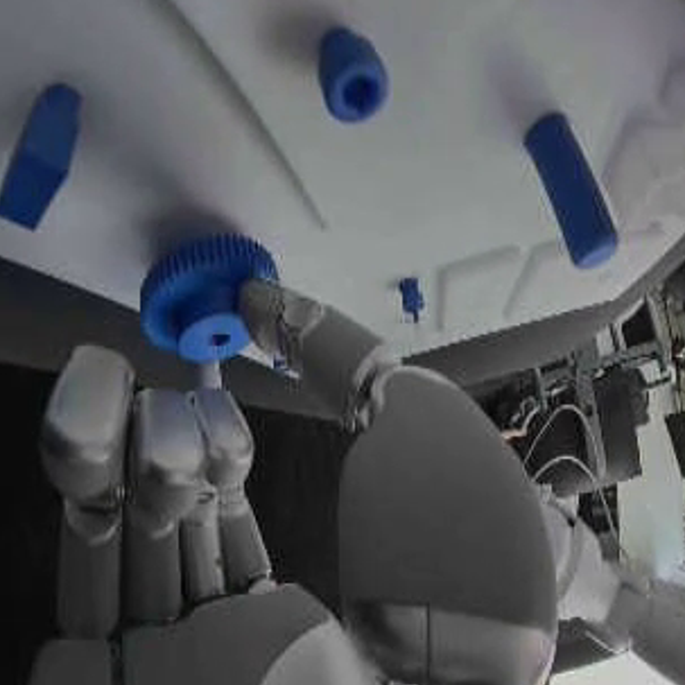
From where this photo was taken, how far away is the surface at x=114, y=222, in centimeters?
9.3 centimeters
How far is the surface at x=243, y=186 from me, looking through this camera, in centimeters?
10.3 centimeters
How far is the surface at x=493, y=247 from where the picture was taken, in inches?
6.9 inches
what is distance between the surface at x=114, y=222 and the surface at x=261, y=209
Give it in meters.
0.058 meters
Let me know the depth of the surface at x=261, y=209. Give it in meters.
0.115 meters
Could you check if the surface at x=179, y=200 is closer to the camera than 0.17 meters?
yes
